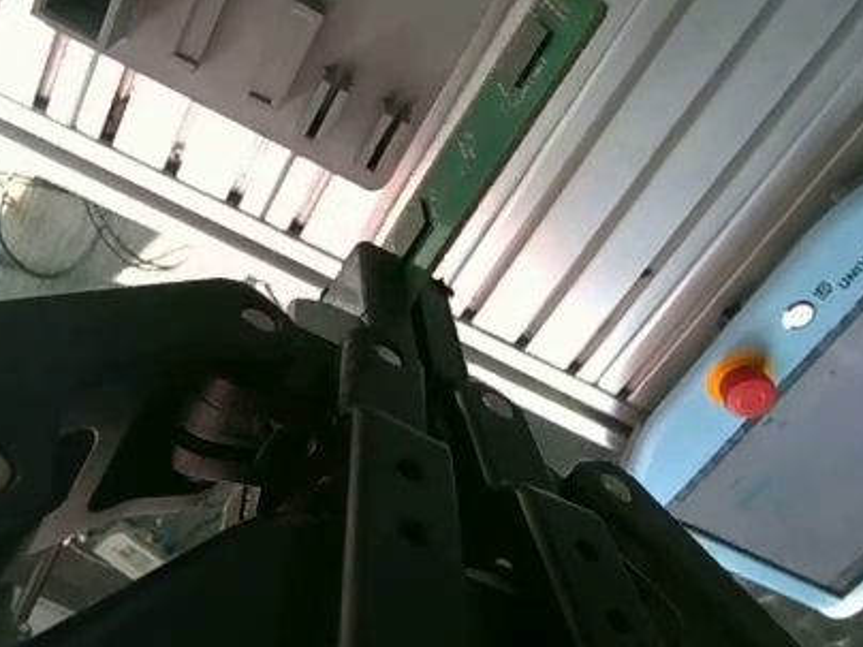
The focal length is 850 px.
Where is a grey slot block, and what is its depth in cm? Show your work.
Location: (287, 45)
Opposite edges: (259, 102), (309, 3)
Apparent size = sqrt((309 - 259)**2 + (102 - 3)**2) = 111 px
Physical size ~ 5.6 cm
Distance = focal length * physical size / apparent size = 850 * 5.6 / 111 = 42.9 cm
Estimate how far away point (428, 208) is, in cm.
16.4
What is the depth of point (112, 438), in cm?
10.0
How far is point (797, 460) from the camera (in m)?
0.529
